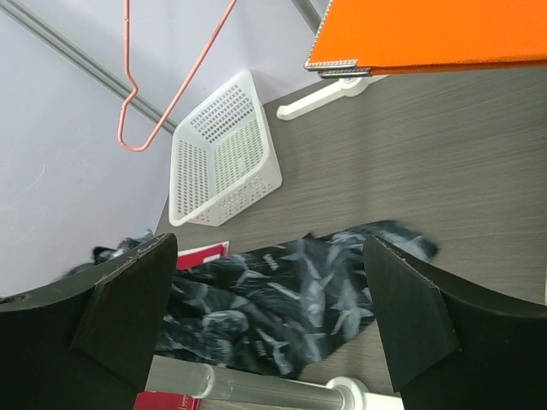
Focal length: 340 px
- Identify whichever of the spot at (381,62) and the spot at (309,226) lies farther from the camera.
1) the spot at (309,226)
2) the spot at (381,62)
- 1)
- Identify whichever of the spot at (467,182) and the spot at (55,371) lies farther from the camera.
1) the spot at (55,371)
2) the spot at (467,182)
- 2)
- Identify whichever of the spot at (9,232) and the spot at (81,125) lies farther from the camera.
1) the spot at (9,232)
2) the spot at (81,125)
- 2)
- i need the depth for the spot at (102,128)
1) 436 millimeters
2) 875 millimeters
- 2)
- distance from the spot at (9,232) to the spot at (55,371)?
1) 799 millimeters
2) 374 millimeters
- 1)
